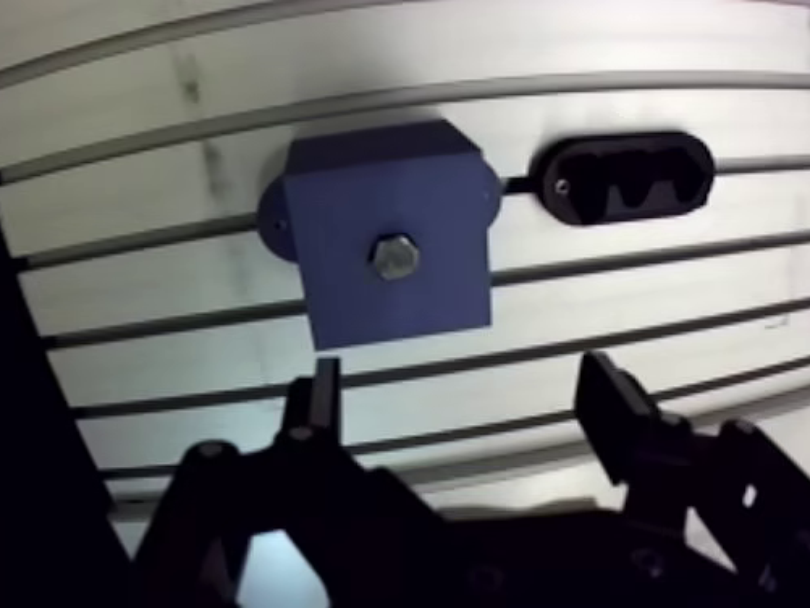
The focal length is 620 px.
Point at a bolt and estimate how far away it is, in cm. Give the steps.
Location: (393, 261)
Opposite edges: (371, 257), (419, 257)
Size in the image = 419 - 371 = 48 px
True size: about 1.9 cm
Depth = focal length * true size / size in the image = 620 * 1.9 / 48 = 24.5 cm
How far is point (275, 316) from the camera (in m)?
0.328
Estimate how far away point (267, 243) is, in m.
0.296
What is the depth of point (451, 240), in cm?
23.6
